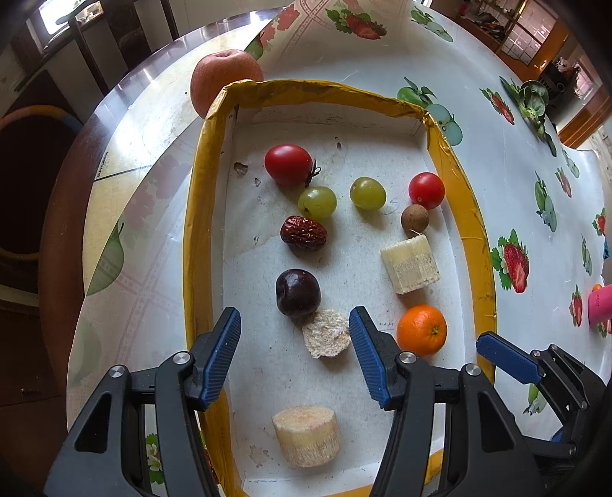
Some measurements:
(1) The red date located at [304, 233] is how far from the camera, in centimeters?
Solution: Close to 14.4 centimeters.
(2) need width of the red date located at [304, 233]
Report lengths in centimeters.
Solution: Probably around 2.0 centimeters.
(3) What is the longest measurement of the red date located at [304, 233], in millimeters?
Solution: I'd put the red date located at [304, 233] at 30 millimeters.
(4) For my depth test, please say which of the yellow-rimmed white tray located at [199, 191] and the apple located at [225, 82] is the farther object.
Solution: Farther: the apple
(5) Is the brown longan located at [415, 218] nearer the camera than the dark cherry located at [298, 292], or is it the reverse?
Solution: The dark cherry sits closer.
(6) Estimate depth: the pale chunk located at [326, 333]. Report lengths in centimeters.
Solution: Around 13.1 centimeters.
